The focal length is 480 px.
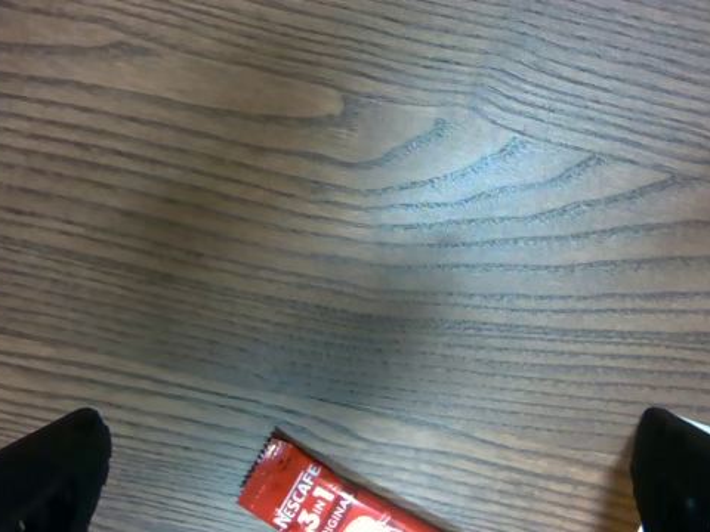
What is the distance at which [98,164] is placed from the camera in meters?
0.183

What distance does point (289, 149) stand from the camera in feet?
0.598

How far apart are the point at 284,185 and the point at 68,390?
124mm

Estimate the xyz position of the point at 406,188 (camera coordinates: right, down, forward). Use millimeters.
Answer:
(20, -30, 185)

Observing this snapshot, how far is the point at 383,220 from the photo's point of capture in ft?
0.613

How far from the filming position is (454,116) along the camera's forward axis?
180mm

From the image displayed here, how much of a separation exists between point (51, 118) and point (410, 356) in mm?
166

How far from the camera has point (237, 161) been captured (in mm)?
183

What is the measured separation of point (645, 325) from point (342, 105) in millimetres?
151

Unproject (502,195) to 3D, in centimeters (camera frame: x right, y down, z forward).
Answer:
(5.7, -2.7, 18.6)

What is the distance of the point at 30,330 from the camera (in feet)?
0.634

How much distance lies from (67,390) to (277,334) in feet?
0.297

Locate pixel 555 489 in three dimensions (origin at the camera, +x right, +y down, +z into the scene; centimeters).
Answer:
(8.7, 9.8, 20.7)

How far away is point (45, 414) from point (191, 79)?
0.150 meters

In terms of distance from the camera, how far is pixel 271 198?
0.185 m

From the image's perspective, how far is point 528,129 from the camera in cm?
18.1

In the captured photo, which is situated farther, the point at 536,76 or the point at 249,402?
the point at 249,402

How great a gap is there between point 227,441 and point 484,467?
0.110 m

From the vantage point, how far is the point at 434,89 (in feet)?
0.586
